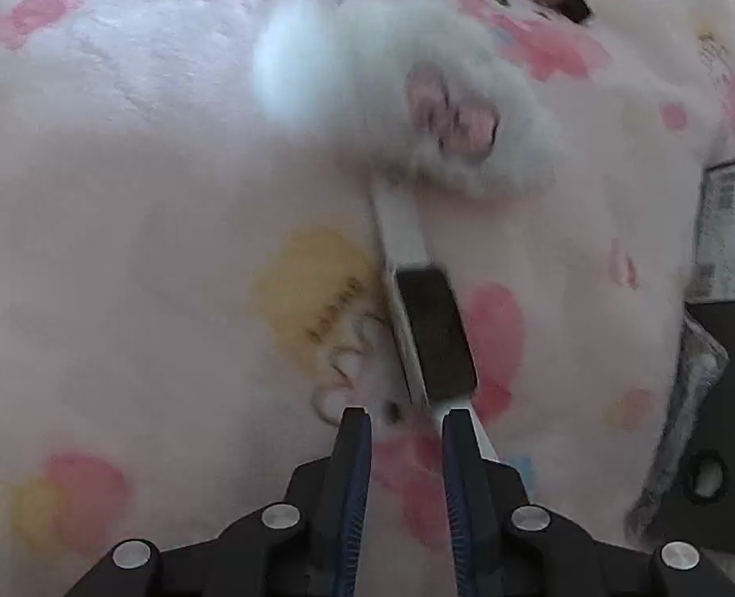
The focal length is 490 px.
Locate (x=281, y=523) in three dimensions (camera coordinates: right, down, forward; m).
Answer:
(-0.015, 0.038, 0.077)

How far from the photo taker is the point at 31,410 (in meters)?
0.091

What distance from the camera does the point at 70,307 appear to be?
0.100 metres

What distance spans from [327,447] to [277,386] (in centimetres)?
2.2

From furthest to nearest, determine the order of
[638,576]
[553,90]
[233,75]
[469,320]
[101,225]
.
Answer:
[553,90], [469,320], [233,75], [101,225], [638,576]

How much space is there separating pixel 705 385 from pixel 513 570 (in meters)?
0.197

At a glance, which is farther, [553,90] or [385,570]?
[553,90]

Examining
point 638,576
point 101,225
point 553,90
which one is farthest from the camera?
point 553,90

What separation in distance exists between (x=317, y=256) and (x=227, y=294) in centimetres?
2.8

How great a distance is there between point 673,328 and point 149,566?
0.229 meters

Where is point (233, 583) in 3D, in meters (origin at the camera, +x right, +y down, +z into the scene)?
(-0.021, 0.042, 0.063)

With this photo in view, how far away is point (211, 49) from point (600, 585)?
15.8 centimetres

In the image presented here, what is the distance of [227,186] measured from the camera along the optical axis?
0.127 metres

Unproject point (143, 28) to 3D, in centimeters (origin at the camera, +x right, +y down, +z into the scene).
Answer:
(-6.7, -7.9, 11.8)

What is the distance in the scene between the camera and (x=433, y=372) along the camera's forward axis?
136 millimetres

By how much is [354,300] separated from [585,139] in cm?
12.7

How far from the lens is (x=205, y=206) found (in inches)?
4.84

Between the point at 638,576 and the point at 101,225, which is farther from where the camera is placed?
the point at 101,225

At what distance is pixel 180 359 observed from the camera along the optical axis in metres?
0.113

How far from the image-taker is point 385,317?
0.476ft

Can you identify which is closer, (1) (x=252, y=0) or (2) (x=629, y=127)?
(1) (x=252, y=0)

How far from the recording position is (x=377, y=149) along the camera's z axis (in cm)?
14.4

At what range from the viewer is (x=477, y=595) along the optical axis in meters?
0.065
